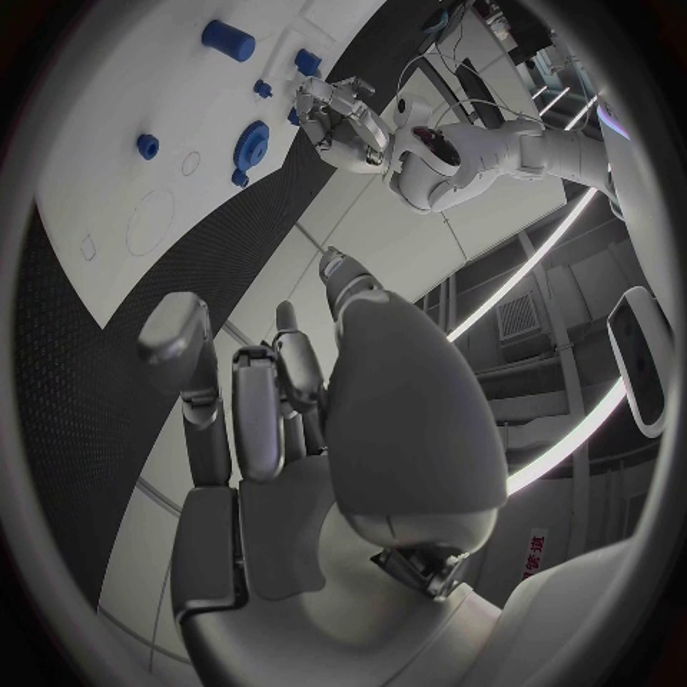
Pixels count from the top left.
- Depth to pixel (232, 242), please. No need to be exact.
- 0.4 m
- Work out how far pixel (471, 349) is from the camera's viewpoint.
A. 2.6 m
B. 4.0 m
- A. 2.6 m
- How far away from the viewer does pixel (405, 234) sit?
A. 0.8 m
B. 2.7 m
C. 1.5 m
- C. 1.5 m
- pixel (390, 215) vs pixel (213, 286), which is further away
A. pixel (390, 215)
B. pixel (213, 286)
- A. pixel (390, 215)
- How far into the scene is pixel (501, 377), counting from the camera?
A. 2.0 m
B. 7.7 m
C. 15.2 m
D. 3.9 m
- A. 2.0 m
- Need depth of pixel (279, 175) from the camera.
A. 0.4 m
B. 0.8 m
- A. 0.4 m
